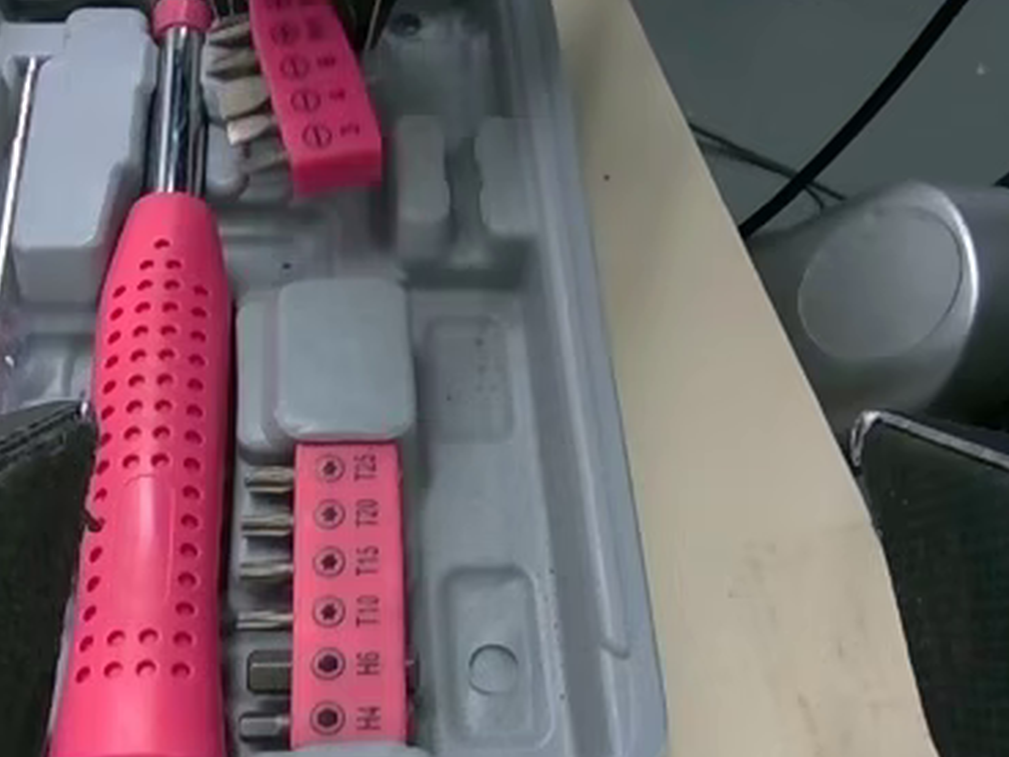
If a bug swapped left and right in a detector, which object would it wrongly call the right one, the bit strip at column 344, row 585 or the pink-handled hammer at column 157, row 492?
The pink-handled hammer

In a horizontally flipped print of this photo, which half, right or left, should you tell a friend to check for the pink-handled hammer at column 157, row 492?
Right

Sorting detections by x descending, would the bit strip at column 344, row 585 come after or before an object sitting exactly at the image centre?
After

